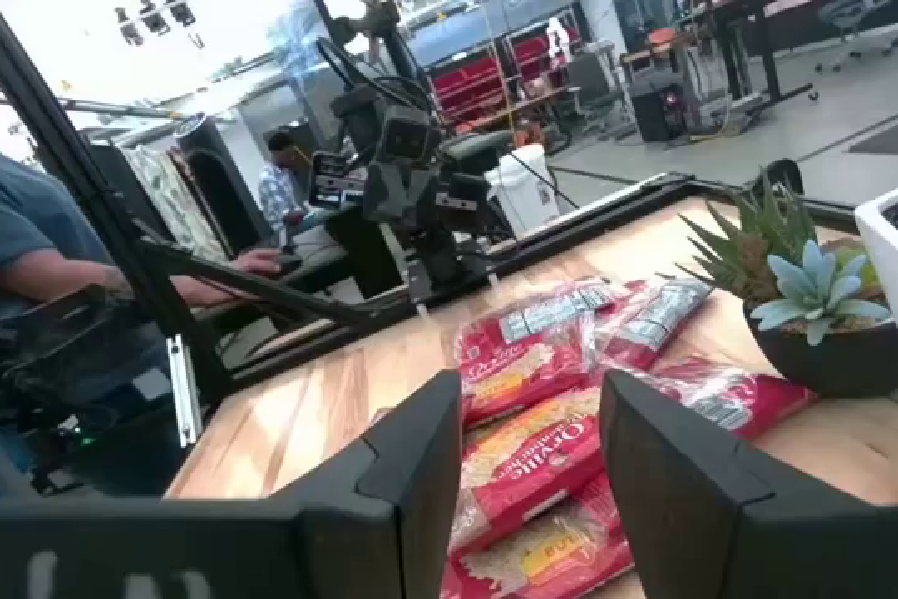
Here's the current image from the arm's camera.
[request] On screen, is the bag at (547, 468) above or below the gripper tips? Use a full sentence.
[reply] The bag at (547, 468) appears below the gripper tips in the picture.
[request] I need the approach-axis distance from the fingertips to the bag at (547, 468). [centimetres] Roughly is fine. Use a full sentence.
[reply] The axial distance from the jaws to the bag at (547, 468) is 17 centimetres.
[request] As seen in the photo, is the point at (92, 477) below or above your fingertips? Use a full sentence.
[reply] In the photo, the point at (92, 477) is below the fingertips.
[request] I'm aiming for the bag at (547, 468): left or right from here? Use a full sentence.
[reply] To line up with the bag at (547, 468), the gripper must shift right.
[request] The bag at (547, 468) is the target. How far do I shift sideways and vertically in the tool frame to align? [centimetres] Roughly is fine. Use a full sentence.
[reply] To center the bag at (547, 468) on the tool axis, the gripper moves 3 centimetres right and 15 centimetres down.
